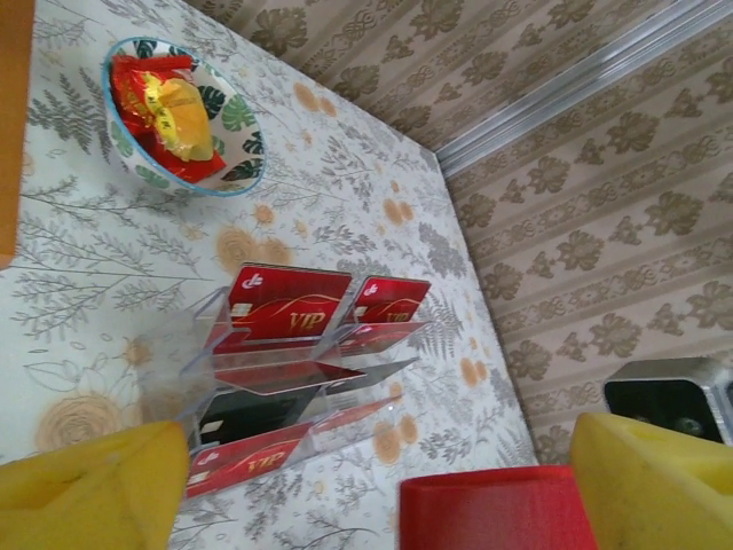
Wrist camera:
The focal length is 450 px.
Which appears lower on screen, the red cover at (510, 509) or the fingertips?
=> the red cover at (510, 509)
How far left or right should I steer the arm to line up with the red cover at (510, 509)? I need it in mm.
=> 33 mm to the right
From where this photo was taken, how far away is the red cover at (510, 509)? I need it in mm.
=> 110 mm
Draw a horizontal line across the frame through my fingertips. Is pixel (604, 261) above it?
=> yes
